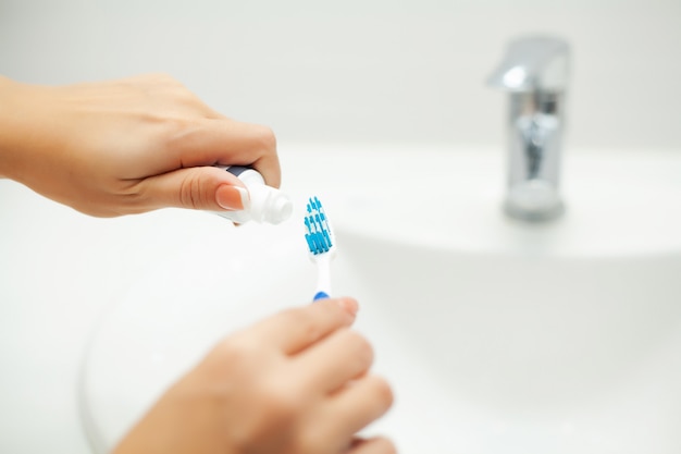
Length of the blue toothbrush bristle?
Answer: 3.0 centimetres
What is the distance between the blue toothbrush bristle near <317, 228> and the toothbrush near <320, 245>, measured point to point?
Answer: 1.3 centimetres
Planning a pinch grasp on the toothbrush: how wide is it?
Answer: 1.4 centimetres
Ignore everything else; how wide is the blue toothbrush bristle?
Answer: 1.2 centimetres
